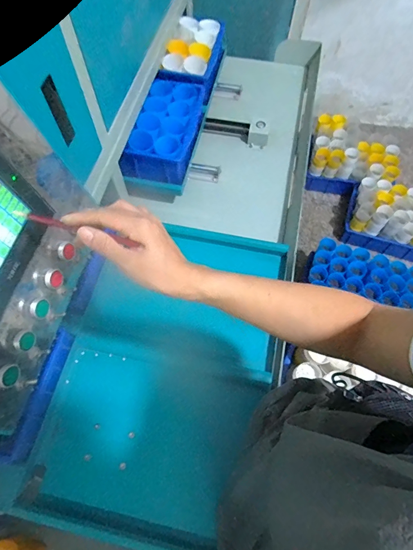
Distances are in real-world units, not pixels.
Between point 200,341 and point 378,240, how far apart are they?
1.04 m

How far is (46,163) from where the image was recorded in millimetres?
448

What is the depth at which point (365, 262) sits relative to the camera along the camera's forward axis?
1236mm

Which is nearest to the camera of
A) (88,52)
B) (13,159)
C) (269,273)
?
(13,159)

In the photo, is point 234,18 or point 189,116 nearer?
point 189,116

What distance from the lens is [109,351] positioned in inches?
27.70

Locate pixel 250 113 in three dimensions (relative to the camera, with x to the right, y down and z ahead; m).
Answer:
(0.142, -0.519, 1.096)

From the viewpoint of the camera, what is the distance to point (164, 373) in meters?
0.69

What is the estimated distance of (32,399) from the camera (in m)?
0.63

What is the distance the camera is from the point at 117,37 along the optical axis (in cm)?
64.7

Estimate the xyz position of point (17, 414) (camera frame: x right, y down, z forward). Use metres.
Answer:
(-0.242, 0.178, 0.435)

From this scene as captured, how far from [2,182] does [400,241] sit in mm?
1399

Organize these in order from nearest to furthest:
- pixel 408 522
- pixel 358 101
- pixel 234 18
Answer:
1. pixel 408 522
2. pixel 234 18
3. pixel 358 101

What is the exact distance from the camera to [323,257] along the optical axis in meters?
1.24

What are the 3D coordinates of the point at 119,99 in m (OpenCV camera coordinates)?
(-0.181, -0.362, 0.704)

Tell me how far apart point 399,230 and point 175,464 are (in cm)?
118.6

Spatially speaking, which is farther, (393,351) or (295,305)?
(295,305)

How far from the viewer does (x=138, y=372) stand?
27.13 inches

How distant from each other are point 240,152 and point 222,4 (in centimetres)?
75.5

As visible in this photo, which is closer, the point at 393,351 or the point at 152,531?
the point at 393,351

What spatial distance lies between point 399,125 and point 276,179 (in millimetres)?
1138

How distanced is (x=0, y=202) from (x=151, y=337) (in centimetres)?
40.7

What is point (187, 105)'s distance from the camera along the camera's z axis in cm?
85.0
